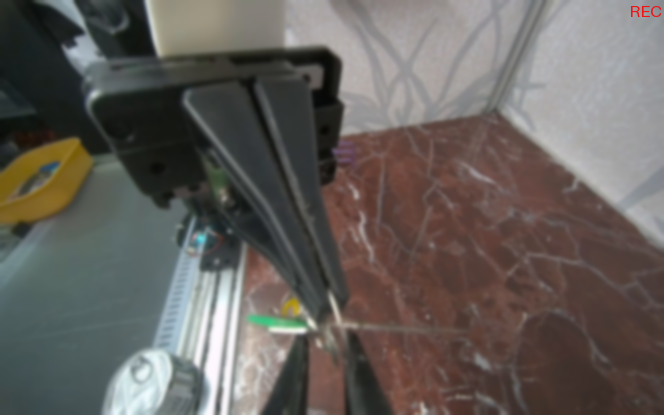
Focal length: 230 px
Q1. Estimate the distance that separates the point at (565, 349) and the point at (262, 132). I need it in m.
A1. 0.462 meters.

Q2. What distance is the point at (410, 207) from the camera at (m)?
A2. 0.487 meters.

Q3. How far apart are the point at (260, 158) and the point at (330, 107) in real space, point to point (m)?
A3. 0.062 meters.

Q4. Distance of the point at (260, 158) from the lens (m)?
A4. 0.076 meters.

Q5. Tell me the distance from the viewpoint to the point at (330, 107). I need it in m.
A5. 0.122 meters.

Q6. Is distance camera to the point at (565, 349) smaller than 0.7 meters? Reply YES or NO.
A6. YES.

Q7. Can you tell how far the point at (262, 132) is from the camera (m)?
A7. 0.081 meters.

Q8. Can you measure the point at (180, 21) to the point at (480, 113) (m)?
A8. 0.888 meters.

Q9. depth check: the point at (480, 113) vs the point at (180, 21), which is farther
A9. The point at (480, 113).

